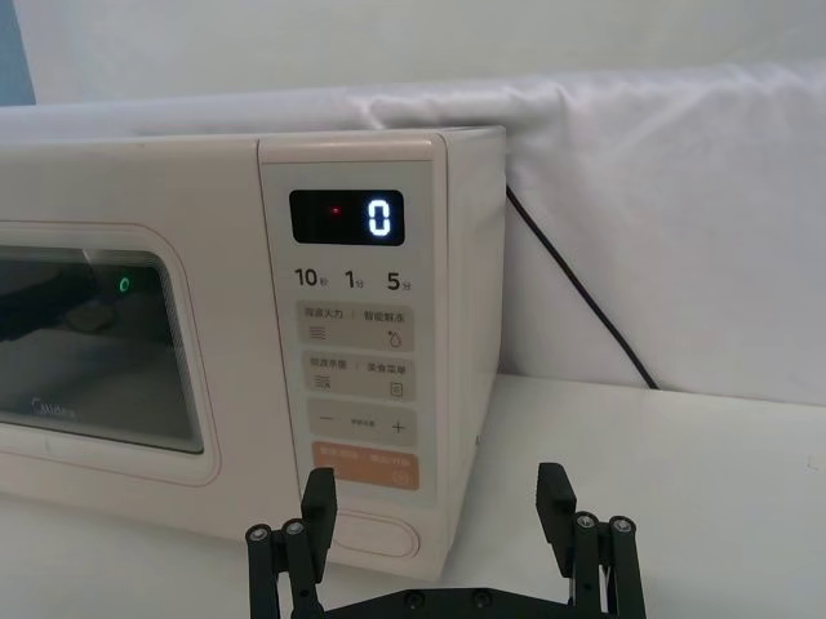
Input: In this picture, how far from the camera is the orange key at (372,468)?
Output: 10.5 inches.
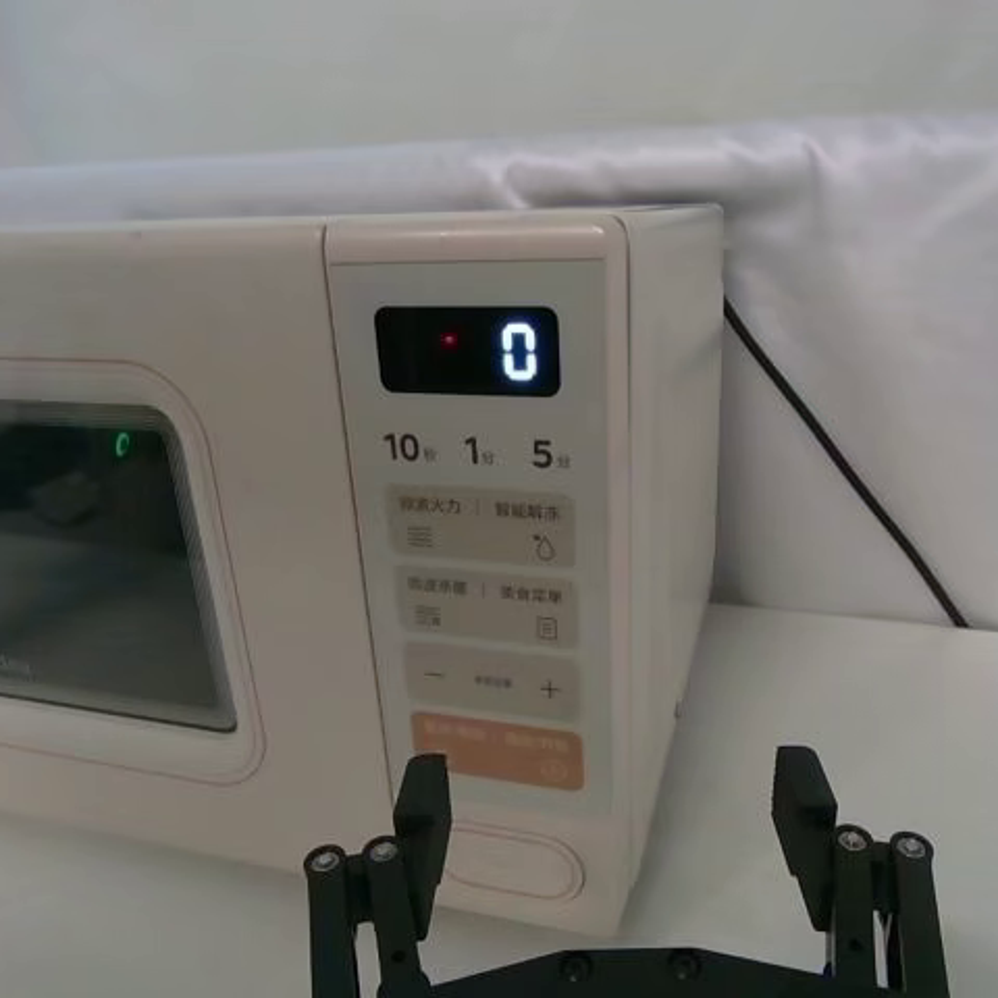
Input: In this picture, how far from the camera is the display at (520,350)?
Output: 8.6 inches.
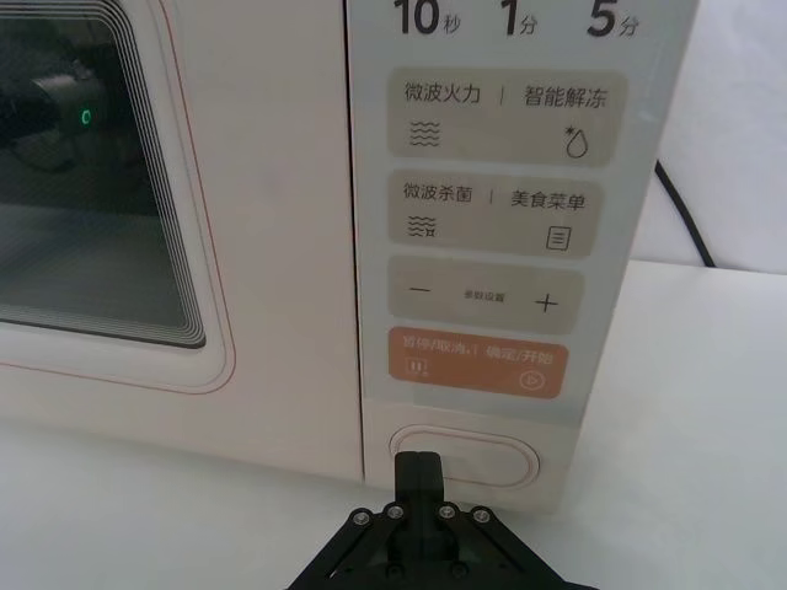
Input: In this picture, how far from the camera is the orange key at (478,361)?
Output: 6.4 inches.
